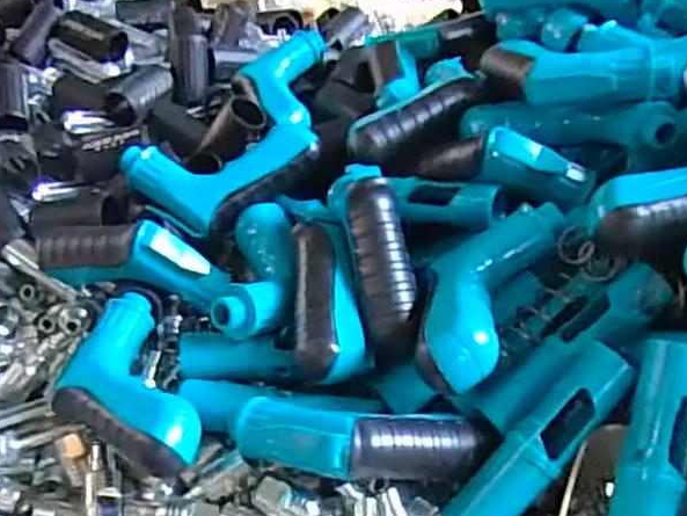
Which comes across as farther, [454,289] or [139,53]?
[139,53]

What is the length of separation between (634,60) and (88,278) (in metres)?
0.40

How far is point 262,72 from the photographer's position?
0.67m

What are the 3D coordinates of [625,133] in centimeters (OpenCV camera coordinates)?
(17.5, -7.7, 50.8)

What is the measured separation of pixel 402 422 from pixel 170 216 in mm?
250

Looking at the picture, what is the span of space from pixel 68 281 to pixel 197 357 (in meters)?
0.15

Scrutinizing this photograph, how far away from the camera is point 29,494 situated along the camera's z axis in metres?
0.44

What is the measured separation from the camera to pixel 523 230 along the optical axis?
468 mm

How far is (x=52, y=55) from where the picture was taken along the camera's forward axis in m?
0.77

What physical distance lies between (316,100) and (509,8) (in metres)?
0.17

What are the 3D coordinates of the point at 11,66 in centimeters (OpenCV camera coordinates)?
(-31.6, -18.1, 72.9)

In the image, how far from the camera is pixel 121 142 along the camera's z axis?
2.028 feet

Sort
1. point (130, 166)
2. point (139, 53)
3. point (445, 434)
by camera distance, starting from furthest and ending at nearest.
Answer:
point (139, 53)
point (130, 166)
point (445, 434)

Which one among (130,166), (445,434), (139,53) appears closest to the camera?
(445,434)

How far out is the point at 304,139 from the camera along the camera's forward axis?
56.2 cm

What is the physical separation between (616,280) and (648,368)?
0.202ft

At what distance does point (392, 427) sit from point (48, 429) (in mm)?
217

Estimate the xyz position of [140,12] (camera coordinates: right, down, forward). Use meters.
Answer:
(-0.216, -0.259, 0.826)

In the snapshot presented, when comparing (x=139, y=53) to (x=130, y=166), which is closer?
(x=130, y=166)

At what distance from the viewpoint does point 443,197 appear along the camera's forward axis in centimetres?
53.4

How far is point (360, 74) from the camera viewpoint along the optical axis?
2.217 ft

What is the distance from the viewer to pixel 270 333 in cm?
46.7
